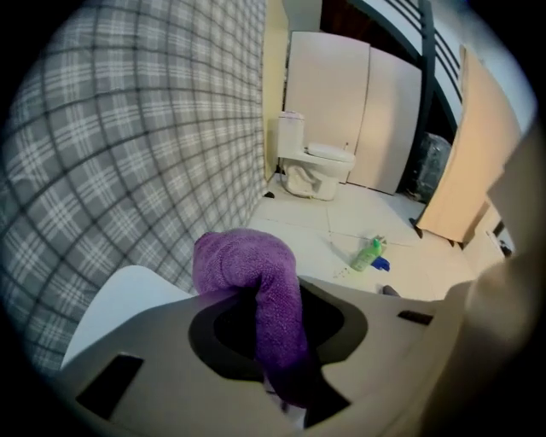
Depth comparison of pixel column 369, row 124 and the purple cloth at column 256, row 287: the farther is pixel column 369, row 124.
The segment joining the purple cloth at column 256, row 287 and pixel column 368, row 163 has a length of 1778 mm.
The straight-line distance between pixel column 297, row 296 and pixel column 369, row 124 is 1768 mm.
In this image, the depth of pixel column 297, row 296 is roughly 76 mm.
